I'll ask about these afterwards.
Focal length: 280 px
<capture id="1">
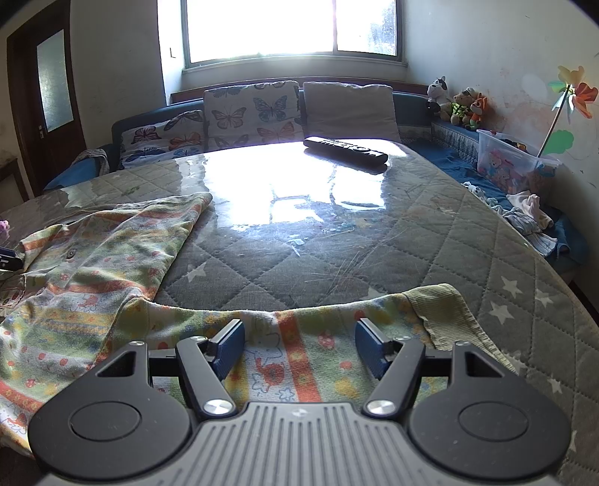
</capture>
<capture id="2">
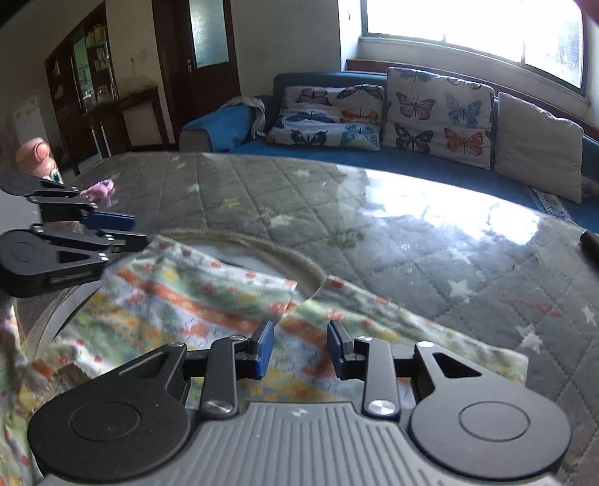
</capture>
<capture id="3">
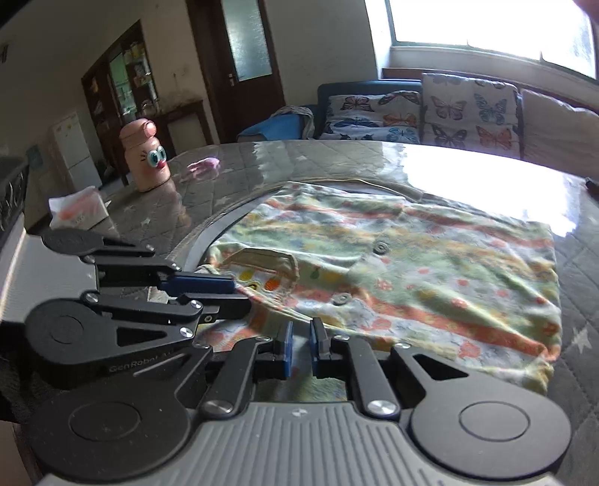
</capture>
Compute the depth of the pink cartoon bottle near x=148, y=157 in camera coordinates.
Estimated at 479 mm.
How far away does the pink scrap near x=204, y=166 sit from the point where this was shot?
Close to 523 mm.
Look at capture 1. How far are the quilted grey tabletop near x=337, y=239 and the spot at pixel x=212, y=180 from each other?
Somewhere around 237 mm.
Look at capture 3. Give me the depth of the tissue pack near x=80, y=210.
Somewhere near 408 mm.
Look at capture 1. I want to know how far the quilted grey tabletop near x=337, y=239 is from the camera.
255 mm.
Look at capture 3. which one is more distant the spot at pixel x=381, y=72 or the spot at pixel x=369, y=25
It's the spot at pixel x=381, y=72.
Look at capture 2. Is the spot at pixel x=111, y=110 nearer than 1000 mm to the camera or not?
no
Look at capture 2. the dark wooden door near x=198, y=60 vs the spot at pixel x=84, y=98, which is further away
The spot at pixel x=84, y=98, by depth.
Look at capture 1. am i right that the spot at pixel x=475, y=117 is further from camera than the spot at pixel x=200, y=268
yes
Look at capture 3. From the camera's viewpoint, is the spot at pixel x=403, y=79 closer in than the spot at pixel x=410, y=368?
no
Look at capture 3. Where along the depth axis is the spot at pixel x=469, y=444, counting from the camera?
About 40 mm.
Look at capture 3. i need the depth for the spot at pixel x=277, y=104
The depth is 2183 mm.
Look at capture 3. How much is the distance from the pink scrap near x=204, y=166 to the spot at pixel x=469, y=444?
approx 581 mm
